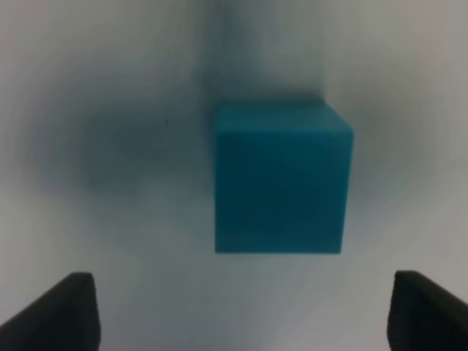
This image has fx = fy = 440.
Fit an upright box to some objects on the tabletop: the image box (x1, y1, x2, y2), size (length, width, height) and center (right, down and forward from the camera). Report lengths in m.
- teal cube: [215, 101, 353, 253]; [0.043, 0.042, 0.040]; [0.015, -0.002, 0.156] m

